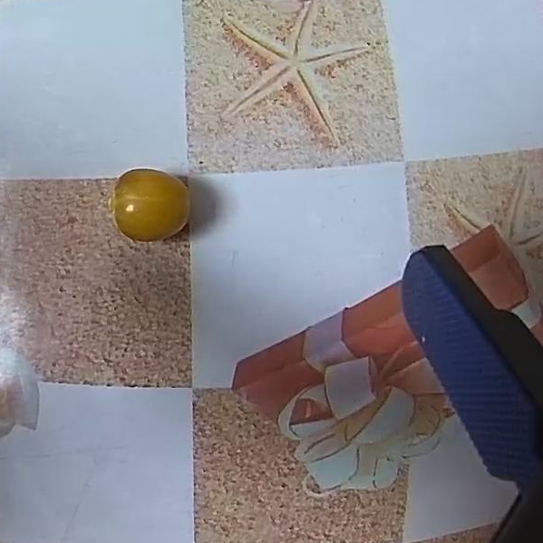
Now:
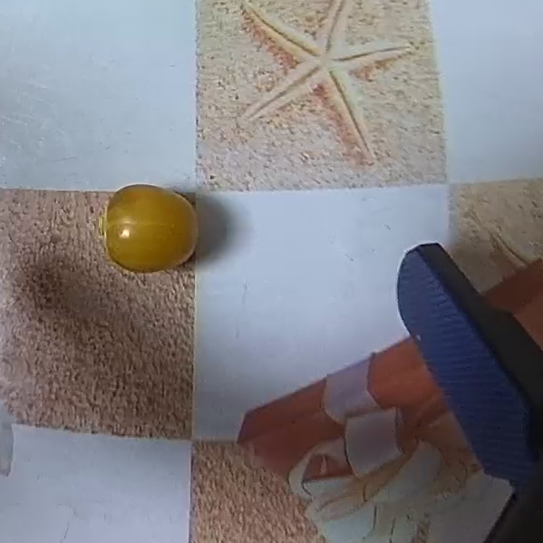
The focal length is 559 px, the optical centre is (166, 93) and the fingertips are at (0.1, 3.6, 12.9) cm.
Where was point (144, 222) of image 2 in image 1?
[145, 198]
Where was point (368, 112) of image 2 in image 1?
[332, 104]
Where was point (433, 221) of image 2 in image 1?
[393, 194]
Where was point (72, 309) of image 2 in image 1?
[87, 278]
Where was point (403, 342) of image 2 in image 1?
[372, 299]
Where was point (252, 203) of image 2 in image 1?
[236, 182]
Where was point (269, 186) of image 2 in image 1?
[250, 168]
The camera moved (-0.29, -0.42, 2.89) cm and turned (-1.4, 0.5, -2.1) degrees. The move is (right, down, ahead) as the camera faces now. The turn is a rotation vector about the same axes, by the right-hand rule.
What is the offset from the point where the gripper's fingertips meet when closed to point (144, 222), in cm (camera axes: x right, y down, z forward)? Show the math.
Match in image 1: (145, 198)
Lens distortion: small
With the camera's turn undone = (145, 198) rotated by (1.4, -0.5, 2.1) degrees = (137, 183)
Parallax in y = 183 − 222 = -39 px
Pixels from centre = 183 − 93 = 90 px
Depth = (focal length × move down − pixels from centre × move ahead) ÷ parallax = (559 × (-0.42) − 90 × 2.89) ÷ (-39) = (-234.78 − 260.1) ÷ (-39) = -494.88 ÷ (-39) = 12.7 cm
Right of the camera = (x − centre x) × depth ÷ focal length = (144 − 166) × 12.7 ÷ 559 = -0.5 cm
Down from the camera = (y − centre y) × depth ÷ focal length = (222 − 93) × 12.7 ÷ 559 = 2.9 cm
From the fingertips = (right, down, depth) − fingertips = (-0.5, 2.9, 12.7) − (0.1, 3.6, 12.9) = (-0.6, -0.7, -0.2) cm
Between the fingers? yes
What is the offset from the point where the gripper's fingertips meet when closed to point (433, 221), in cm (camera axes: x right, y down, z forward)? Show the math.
Match in image 1: (393, 194)
Lens distortion: too large to triangulate
Depth ≈ 13.0 cm
Right of the camera ≈ 6.9 cm
Down from the camera ≈ 3.3 cm
From the fingertips = (right, down, depth) − fingertips = (6.9, 3.3, 13.0) − (0.1, 3.6, 12.9) = (6.8, -0.3, 0.1) cm
Between the fingers? no
